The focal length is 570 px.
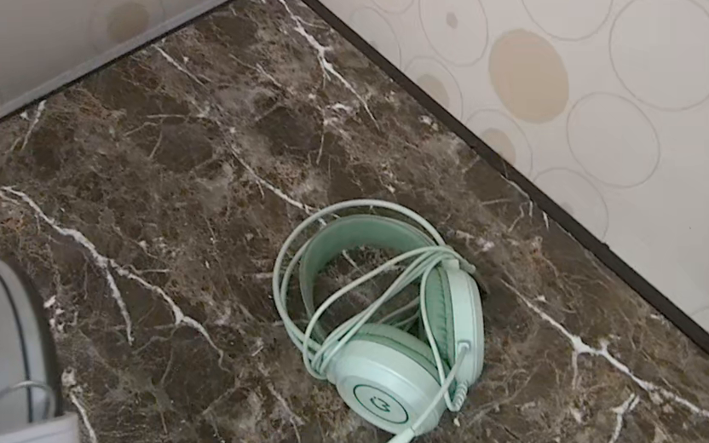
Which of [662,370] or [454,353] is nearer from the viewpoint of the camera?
[454,353]

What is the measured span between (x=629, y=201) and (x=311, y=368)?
0.373 meters

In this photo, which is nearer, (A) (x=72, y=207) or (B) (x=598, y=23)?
(B) (x=598, y=23)

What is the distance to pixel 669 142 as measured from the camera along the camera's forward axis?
524 mm

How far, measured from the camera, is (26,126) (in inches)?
26.64

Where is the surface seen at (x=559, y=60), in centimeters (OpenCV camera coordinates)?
(21.2, -15.4, 57.1)

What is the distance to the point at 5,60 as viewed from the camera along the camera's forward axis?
0.710 metres

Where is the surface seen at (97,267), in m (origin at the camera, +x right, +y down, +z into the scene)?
(-0.250, 0.043, 0.592)

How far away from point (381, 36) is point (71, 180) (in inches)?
16.06

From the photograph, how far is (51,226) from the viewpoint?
2.015 feet

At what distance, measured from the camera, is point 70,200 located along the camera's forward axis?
2.068 ft

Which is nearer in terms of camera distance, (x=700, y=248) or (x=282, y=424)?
(x=282, y=424)

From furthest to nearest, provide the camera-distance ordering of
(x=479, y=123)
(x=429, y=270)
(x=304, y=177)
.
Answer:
(x=479, y=123) > (x=304, y=177) > (x=429, y=270)

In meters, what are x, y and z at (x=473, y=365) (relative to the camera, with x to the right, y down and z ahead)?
(0.101, 0.113, 0.472)

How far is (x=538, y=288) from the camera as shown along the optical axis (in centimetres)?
59.3

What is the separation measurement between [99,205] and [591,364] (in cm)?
52.9

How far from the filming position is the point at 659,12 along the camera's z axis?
465 mm

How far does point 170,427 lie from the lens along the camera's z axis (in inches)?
20.37

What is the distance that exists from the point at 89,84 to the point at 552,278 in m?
0.575

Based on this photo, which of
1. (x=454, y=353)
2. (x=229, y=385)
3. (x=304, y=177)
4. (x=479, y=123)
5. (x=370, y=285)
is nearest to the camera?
(x=454, y=353)

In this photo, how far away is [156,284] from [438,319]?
288mm

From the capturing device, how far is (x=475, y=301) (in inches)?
18.77

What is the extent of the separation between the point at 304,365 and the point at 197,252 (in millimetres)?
159
